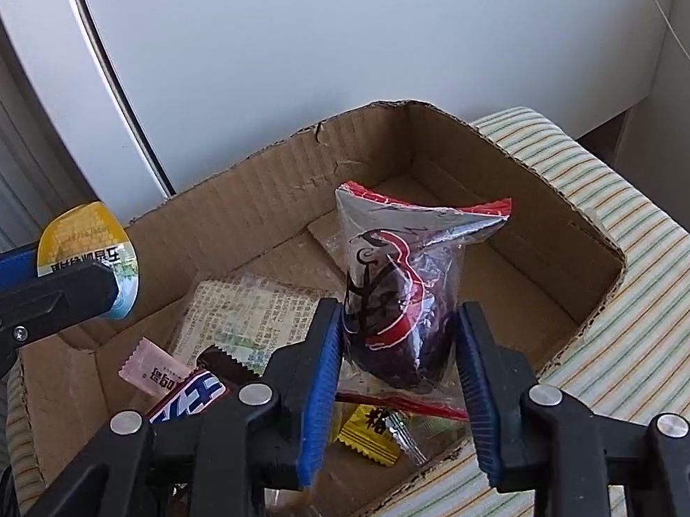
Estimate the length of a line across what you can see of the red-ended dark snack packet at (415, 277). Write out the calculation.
Actual size: about 4.9 cm
Edge pixels: (403, 390), (423, 206)
Size in the image = sqrt((423 - 403)^2 + (390 - 206)^2) = 185 px
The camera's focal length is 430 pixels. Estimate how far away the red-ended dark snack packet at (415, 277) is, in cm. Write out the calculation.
Depth = focal length * actual size / size in the image = 430 * 4.9 / 185 = 11.4 cm
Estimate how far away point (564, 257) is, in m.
0.197
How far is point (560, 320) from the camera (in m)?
0.206
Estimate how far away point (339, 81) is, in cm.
27.4
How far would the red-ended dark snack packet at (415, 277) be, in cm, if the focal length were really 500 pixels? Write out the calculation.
Depth = focal length * actual size / size in the image = 500 * 4.9 / 185 = 13.2 cm
